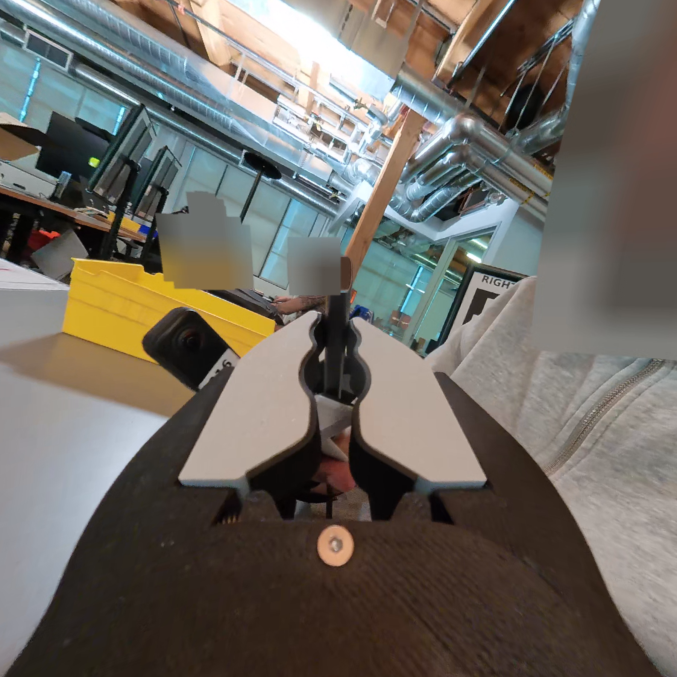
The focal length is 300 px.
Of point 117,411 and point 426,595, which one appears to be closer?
point 426,595

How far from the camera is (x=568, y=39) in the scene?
7.431ft

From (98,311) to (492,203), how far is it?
3.801m

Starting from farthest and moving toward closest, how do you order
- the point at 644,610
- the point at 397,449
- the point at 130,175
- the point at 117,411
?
the point at 130,175 → the point at 117,411 → the point at 644,610 → the point at 397,449

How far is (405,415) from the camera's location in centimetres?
7.8

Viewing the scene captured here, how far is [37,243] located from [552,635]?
4.110m

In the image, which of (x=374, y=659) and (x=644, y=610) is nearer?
(x=374, y=659)

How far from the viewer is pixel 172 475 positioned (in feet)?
0.213

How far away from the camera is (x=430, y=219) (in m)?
4.438

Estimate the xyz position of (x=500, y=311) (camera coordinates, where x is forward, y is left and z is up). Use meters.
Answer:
(0.379, -0.204, 0.034)

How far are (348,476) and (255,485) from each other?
0.129 m

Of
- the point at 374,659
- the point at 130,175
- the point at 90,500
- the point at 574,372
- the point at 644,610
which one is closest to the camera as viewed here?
the point at 374,659

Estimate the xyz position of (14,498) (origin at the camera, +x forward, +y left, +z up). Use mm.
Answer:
(186, 197, -98)

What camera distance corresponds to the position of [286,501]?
0.257 meters

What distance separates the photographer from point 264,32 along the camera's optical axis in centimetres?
354.8

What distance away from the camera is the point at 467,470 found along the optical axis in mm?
65

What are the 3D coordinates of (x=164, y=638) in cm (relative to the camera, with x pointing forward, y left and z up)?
(4.1, 2.3, -4.0)

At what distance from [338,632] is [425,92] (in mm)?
3124

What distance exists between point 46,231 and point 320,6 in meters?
3.090

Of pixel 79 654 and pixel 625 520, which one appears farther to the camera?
pixel 625 520

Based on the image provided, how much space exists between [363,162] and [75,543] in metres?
4.440

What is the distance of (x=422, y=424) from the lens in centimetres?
7.5

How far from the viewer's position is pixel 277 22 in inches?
87.32
